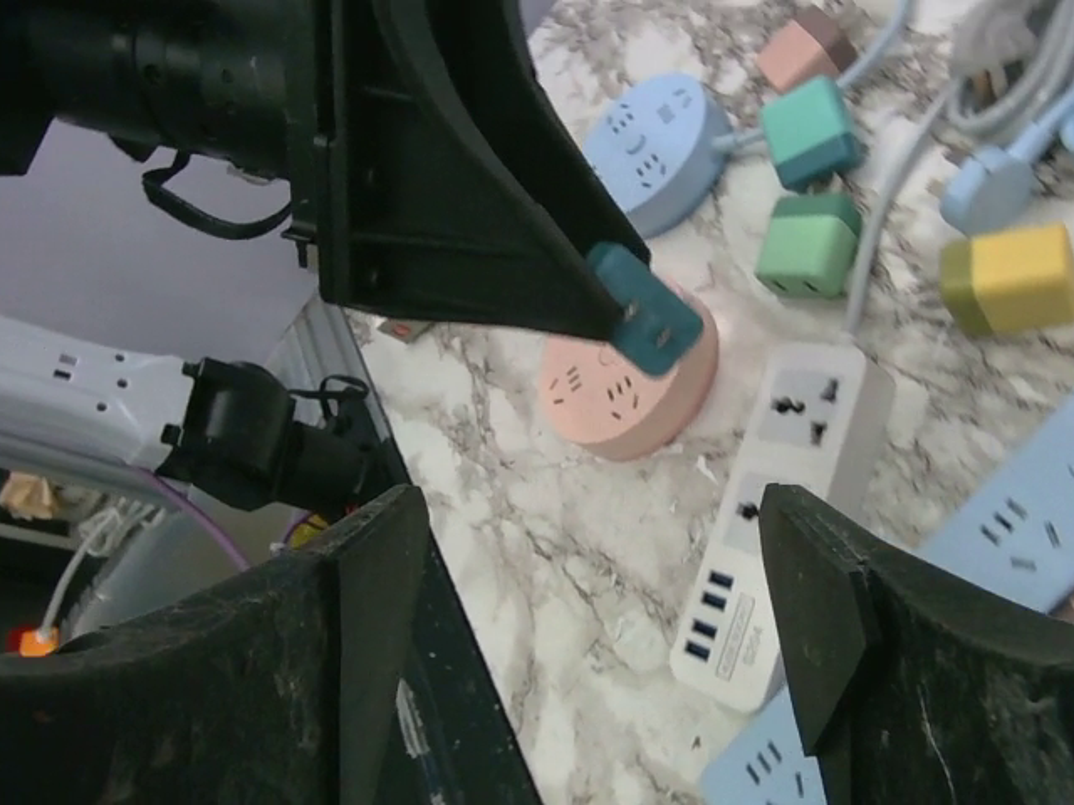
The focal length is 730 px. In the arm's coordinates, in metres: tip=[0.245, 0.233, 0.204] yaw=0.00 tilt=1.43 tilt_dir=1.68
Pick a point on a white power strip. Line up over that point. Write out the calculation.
White power strip: pixel (813, 443)
Spot straight below the gripper: (908, 646)
Gap right in the image ≈ -0.014 m
Gap up in the image ≈ 0.080 m
Image right, in the arm's axes = (cos(yaw), sin(yaw)) = (cos(0.00), sin(0.00)) = (1.000, 0.000)
Image up, in the arm's axes = (-sin(yaw), cos(yaw)) = (0.000, 1.000)
Move = gap right × image right + gap up × image up = -0.014 × (1.000, 0.000) + 0.080 × (0.000, 1.000) = (-0.014, 0.080) m
Target = tip + move = (0.245, 0.233) + (-0.014, 0.080) = (0.231, 0.313) m
Distance to move = √((-0.014)² + 0.080²) = 0.081 m
Lined up before the move (within 0.02 m)? 0.081 ≥ 0.02, so no
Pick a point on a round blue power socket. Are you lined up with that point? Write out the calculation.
Round blue power socket: pixel (655, 158)
Spot straight below the gripper: (908, 646)
Gap right in the image ≈ -0.084 m
Gap up in the image ≈ 0.297 m
Image right, in the arm's axes = (cos(yaw), sin(yaw)) = (cos(0.00), sin(0.00)) = (1.000, 0.000)
Image up, in the arm's axes = (-sin(yaw), cos(yaw)) = (0.000, 1.000)
Move = gap right × image right + gap up × image up = -0.084 × (1.000, 0.000) + 0.297 × (0.000, 1.000) = (-0.084, 0.297) m
Target = tip + move = (0.245, 0.233) + (-0.084, 0.297) = (0.161, 0.530) m
Distance to move = √((-0.084)² + 0.297²) = 0.309 m
Lined up (within 0.02 m)? 0.309 ≥ 0.02, so no
